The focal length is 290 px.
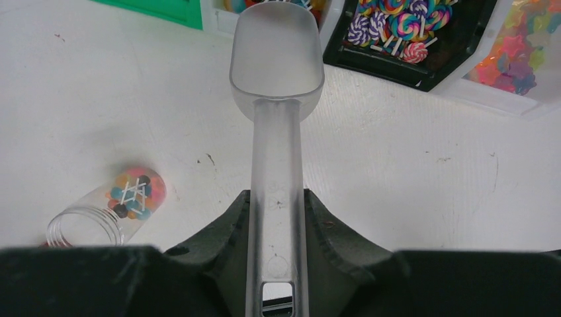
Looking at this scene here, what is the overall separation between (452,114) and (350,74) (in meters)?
0.132

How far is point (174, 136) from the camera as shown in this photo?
354 millimetres

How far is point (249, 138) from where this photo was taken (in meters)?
0.353

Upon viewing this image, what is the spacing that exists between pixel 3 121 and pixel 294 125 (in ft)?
1.326

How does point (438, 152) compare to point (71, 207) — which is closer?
point (71, 207)

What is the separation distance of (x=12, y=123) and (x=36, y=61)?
0.088m

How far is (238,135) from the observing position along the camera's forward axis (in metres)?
0.352

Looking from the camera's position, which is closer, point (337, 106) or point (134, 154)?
point (337, 106)

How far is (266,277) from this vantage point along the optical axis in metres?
0.114

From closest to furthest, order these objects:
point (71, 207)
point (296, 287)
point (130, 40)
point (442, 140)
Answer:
1. point (296, 287)
2. point (71, 207)
3. point (130, 40)
4. point (442, 140)

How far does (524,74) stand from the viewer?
11.80 inches

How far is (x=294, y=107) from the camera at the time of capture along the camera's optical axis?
165 millimetres

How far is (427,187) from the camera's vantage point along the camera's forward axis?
0.367 m

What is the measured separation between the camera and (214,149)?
0.358 meters

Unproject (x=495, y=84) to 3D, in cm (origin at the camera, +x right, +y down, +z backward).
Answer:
(22.2, -8.0, -29.3)

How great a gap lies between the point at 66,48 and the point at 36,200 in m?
0.212

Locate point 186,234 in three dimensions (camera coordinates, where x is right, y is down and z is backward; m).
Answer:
(-0.132, 0.103, -0.398)
